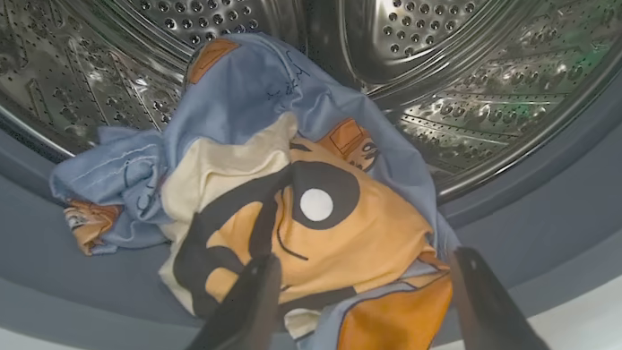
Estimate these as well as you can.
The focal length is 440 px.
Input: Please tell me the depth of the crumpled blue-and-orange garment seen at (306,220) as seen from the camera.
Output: about 0.191 m
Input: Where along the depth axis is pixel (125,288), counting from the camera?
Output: about 0.186 m
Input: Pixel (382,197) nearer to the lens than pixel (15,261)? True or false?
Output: false
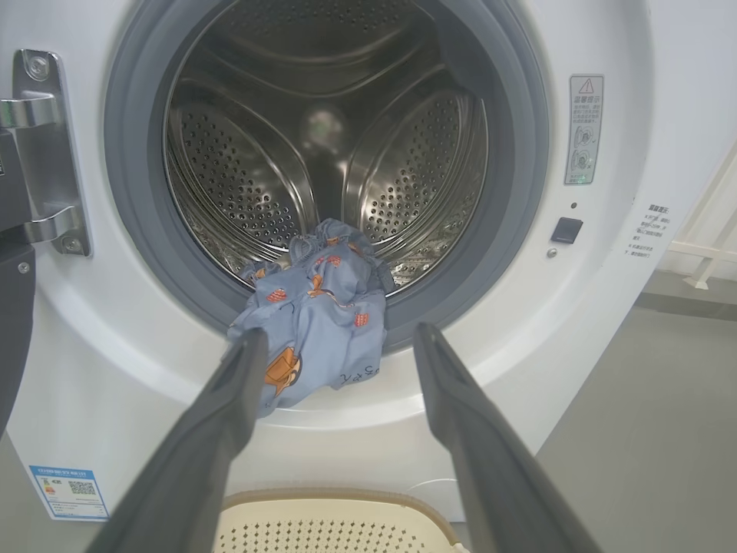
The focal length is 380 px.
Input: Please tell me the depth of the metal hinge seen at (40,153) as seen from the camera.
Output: about 0.234 m
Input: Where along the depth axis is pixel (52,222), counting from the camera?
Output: about 0.241 m
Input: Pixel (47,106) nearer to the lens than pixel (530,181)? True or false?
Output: true
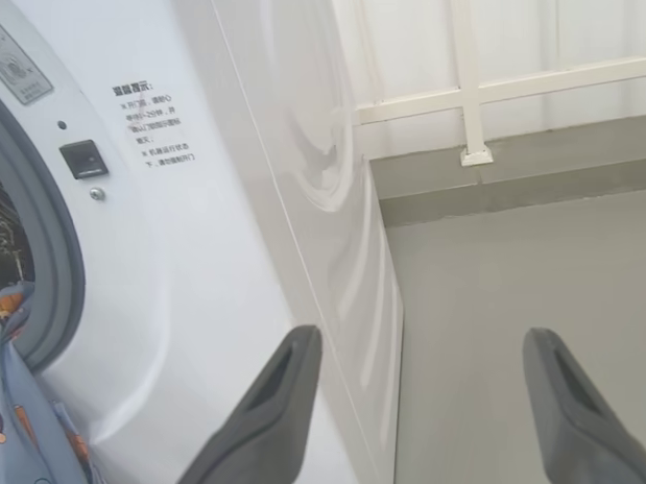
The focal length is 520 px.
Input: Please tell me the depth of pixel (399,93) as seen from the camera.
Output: about 1.206 m
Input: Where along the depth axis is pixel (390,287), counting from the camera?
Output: about 0.796 m
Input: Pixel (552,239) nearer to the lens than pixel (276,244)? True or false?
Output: false
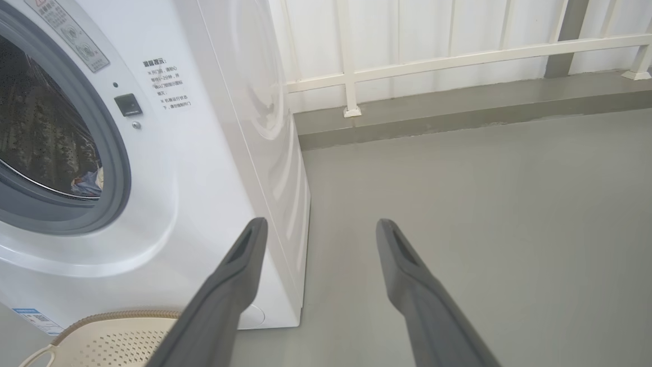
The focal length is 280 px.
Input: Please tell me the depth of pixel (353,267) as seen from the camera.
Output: about 0.635 m
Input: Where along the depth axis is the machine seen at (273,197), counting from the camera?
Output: about 0.442 m
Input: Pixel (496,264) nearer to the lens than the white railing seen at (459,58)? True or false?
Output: true
